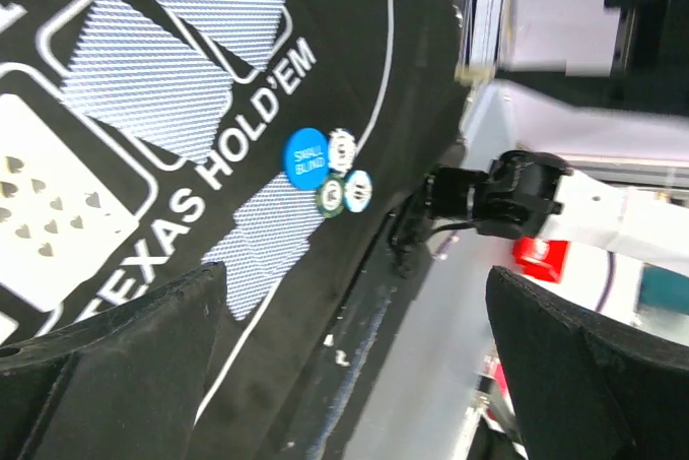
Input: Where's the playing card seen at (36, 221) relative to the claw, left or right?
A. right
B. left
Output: B. left
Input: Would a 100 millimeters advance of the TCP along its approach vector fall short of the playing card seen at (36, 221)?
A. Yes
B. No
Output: B. No
